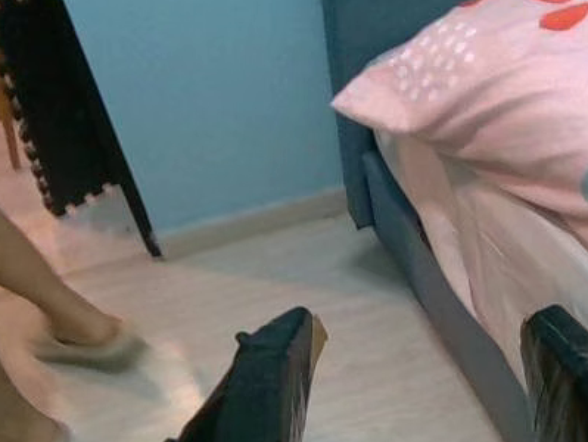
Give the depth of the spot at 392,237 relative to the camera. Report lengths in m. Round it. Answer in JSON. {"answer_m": 1.09}
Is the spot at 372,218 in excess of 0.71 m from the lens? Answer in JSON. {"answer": true}
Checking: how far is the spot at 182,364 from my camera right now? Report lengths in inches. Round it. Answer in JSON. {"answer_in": 41}
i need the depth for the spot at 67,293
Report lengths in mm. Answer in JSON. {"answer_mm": 961}
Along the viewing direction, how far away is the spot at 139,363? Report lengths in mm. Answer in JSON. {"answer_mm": 1053}
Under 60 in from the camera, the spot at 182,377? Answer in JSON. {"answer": true}
